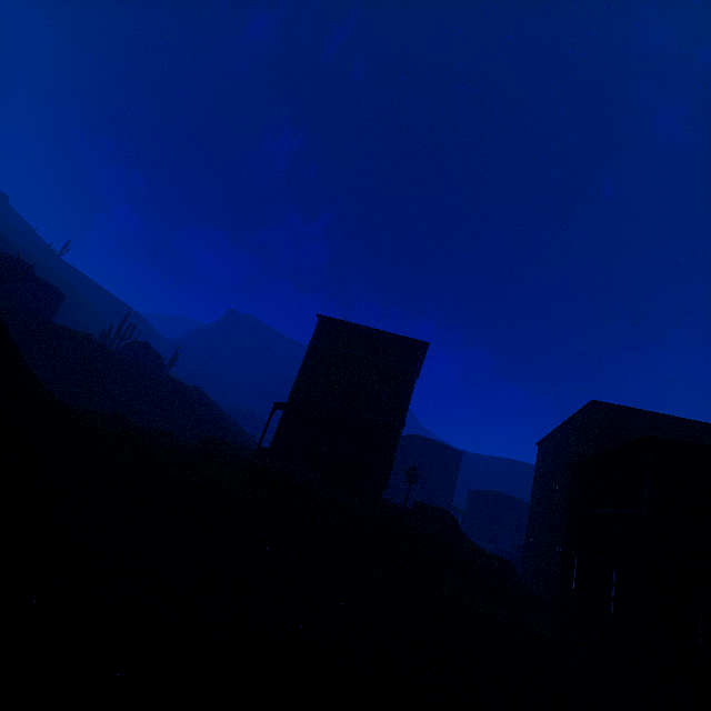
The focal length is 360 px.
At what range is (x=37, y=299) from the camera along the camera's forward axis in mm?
34812

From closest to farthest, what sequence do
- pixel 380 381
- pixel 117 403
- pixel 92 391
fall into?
pixel 380 381
pixel 92 391
pixel 117 403

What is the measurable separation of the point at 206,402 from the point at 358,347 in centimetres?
2353

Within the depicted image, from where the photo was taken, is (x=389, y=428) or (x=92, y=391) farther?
(x=92, y=391)

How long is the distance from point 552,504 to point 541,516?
3118mm

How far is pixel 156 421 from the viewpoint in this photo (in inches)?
1244

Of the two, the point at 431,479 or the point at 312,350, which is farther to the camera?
the point at 431,479

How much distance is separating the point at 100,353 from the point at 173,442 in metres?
17.7

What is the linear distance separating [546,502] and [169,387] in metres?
35.9

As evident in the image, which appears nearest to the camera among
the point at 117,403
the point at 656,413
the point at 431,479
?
the point at 656,413

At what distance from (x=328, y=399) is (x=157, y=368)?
2859cm

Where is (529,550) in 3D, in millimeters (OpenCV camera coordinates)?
(13541, 15185, 27688)

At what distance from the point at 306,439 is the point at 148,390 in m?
19.9

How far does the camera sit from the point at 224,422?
4103 centimetres

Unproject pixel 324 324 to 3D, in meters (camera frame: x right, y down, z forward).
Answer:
(-2.27, -2.27, 26.44)

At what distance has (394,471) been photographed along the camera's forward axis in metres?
50.6

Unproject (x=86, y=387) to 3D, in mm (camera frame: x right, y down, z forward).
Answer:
(-20437, 2402, 26969)

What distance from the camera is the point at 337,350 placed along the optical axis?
25.6 metres

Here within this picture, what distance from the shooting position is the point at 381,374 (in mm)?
24766

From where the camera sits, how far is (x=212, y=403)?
44.0 metres

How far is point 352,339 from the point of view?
2588 cm

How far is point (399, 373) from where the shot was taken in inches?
973

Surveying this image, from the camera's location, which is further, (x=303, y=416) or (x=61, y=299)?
(x=61, y=299)
